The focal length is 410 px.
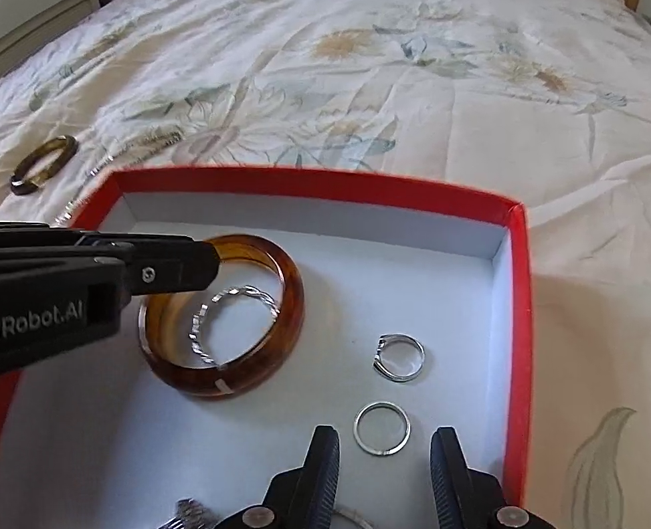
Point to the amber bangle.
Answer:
(267, 373)

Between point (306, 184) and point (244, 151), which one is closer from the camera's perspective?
point (306, 184)

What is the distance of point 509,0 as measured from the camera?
0.581 m

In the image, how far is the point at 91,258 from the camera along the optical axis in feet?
0.304

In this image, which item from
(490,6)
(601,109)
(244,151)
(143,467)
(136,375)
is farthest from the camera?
(490,6)

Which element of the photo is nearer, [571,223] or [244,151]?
[571,223]

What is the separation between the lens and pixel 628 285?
15.7cm

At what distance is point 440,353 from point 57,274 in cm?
13.4

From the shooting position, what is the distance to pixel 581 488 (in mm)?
111

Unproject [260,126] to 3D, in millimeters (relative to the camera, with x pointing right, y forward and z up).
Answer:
(-46, 269, 94)

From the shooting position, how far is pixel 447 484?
8.4cm

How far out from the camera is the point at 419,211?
6.73 inches

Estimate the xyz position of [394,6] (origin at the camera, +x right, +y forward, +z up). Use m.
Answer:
(0.079, 0.492, 0.366)

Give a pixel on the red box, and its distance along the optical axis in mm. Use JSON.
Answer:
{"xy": [515, 306], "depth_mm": 132}

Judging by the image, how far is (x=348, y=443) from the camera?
13.7 centimetres

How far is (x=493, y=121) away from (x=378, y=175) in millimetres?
137

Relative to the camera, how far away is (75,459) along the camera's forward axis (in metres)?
0.142

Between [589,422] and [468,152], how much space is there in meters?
0.161

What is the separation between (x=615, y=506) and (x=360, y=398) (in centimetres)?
10.7
